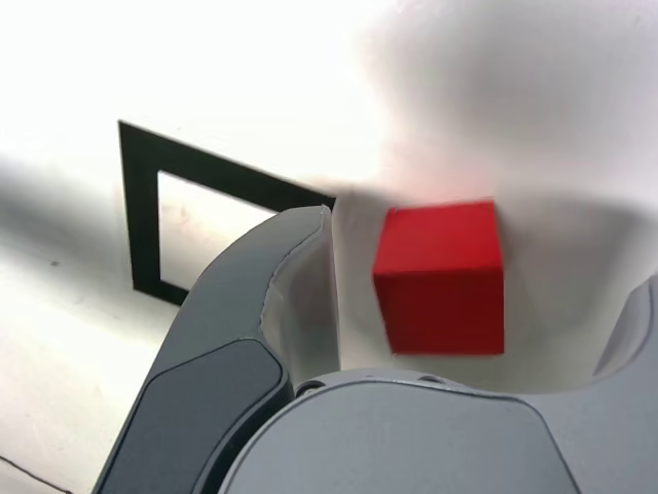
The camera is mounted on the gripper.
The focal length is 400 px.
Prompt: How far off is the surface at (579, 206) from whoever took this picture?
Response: 0.139 m

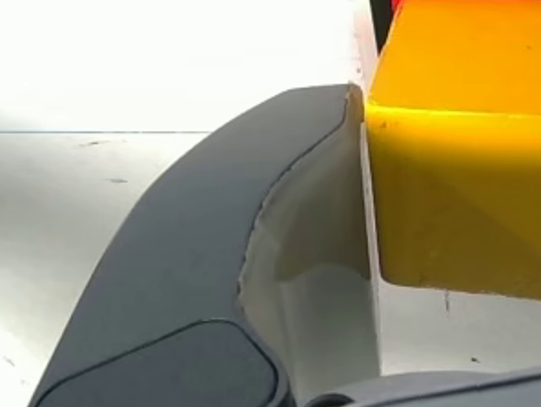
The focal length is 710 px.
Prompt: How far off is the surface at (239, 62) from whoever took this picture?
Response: 0.209 m

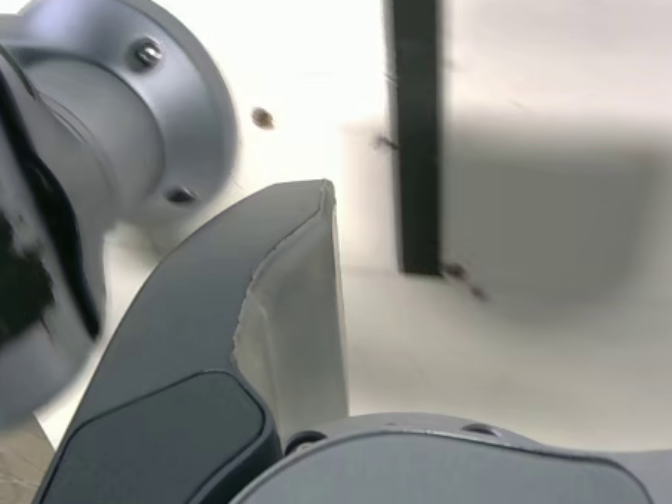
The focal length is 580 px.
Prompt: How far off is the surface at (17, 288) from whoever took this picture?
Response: 0.161 m

